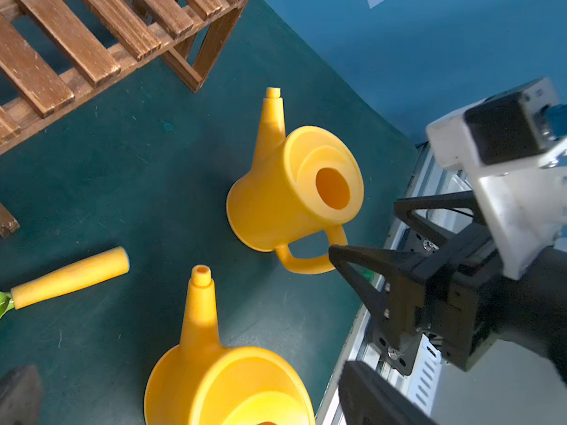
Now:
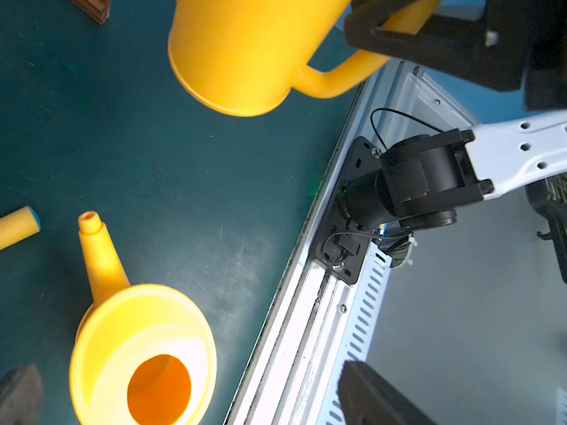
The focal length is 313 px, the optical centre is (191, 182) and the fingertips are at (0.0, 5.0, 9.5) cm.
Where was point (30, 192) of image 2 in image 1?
[119, 233]
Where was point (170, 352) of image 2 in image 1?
[275, 421]
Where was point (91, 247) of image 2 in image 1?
[197, 300]
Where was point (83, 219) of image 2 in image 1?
[196, 271]
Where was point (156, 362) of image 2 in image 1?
out of view
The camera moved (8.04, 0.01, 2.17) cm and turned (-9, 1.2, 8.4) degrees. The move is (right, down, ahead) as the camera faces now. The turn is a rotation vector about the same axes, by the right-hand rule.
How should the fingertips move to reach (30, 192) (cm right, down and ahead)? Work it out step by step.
In image 1: (119, 233)
Lens distortion: small
Corrected for the turn = (119, 233) rotated by (9, -1.2, -8.4) degrees = (118, 194)
Parallax in x = 118 − 30 = 88 px
Pixels from centre = 118 − 191 = -73 px
Depth = (focal length × move right − pixels from centre × move ahead) / parallax = (313 × 8.04 − (-73) × 2.17) / 88 = (2516.52 − (-158.41)) / 88 = 2674.93 / 88 = 30.4 cm
Right of the camera = (x − centre x) × depth / focal length = (30 − 191) × 30.4 / 313 = -15.6 cm
Down from the camera = (y − centre y) × depth / focal length = (192 − 182) × 30.4 / 313 = 1.0 cm
From the fingertips = (right, down, depth) − fingertips = (-15.6, 1.0, 30.4) − (0.0, 5.0, 9.5) = (-15.6, -4.0, 20.9) cm
If I closed now, would that point be between the fingertips? no
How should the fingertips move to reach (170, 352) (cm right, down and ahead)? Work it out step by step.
In image 1: (275, 421)
Lens distortion: small
Corrected for the turn = (275, 421) rotated by (9, -1.2, -8.4) degrees = (288, 338)
Parallax in x = 288 − 170 = 118 px
Pixels from centre = 288 − 191 = 97 px
Depth = (focal length × move right − pixels from centre × move ahead) / parallax = (313 × 8.04 − 97 × 2.17) / 118 = (2516.52 − 210.49) / 118 = 2306.03 / 118 = 19.5 cm
Right of the camera ≈ -1.3 cm
Down from the camera ≈ 9.8 cm
From the fingertips = (right, down, depth) − fingertips = (-1.3, 9.8, 19.5) − (0.0, 5.0, 9.5) = (-1.3, 4.8, 10.0) cm
If I closed now, would that point be between the fingertips? no
